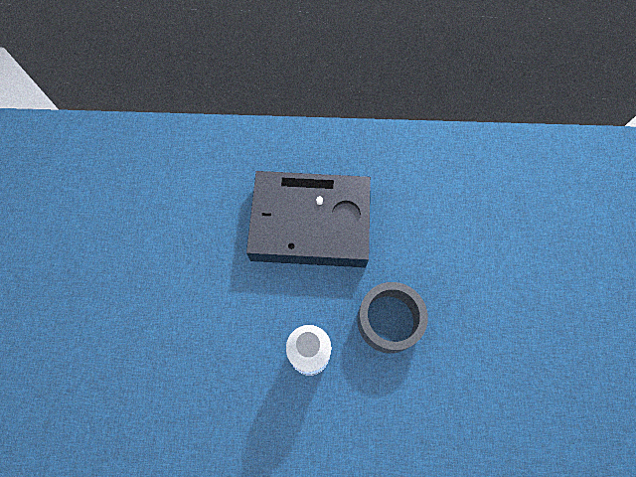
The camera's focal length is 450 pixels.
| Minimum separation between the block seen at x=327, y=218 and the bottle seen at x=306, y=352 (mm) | 112 mm |
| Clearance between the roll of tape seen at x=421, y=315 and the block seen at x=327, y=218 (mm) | 42 mm |
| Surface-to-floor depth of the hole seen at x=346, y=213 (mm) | 10 mm |
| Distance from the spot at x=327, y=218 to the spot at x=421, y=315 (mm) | 205 mm |
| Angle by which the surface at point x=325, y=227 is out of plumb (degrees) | 90 degrees |
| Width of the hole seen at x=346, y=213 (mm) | 45 mm |
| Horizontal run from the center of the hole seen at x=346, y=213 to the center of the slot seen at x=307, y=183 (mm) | 81 mm |
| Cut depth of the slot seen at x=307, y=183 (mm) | 30 mm |
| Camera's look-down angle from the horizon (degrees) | 70 degrees |
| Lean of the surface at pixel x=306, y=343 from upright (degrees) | 90 degrees |
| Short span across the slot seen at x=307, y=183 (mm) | 16 mm |
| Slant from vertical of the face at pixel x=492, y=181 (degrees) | 90 degrees |
